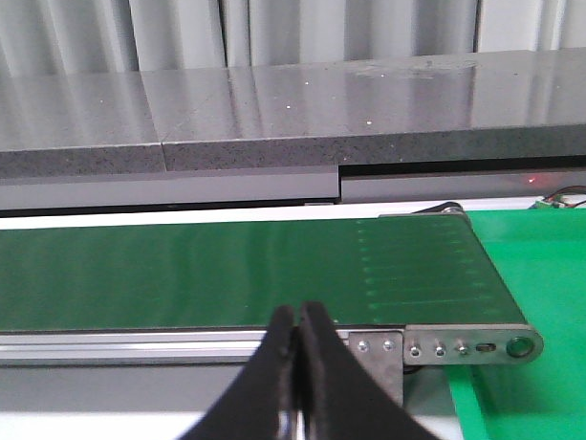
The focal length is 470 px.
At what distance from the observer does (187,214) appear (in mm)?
627

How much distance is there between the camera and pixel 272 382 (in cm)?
7.9

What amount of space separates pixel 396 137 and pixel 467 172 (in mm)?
115

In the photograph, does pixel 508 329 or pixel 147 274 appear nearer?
pixel 508 329

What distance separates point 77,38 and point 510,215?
1.08 m

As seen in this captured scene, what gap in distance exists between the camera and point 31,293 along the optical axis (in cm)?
35.6

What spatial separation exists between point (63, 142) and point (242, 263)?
0.38 meters

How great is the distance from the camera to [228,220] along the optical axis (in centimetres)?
60.6

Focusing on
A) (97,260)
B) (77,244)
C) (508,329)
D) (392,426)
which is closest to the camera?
(392,426)

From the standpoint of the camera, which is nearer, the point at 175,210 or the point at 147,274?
the point at 147,274

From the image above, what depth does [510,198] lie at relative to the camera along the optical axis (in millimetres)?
610

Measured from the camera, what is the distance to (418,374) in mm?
351

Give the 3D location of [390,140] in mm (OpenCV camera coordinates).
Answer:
(119, -97, 573)

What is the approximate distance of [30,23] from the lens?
3.728ft

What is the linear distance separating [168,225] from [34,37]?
0.99 metres

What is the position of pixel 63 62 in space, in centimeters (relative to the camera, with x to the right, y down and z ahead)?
(-55.9, -38.3, 115.2)

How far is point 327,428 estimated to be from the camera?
0.07 metres

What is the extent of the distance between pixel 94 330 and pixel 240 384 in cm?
26.6

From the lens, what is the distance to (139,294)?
1.134 feet

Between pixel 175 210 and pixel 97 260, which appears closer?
pixel 97 260

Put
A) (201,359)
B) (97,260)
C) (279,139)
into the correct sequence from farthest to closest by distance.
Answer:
(279,139) > (97,260) > (201,359)

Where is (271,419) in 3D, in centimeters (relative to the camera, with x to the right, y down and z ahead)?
(-0.3, 2.9, 6.9)

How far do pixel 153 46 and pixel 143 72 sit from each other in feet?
0.27
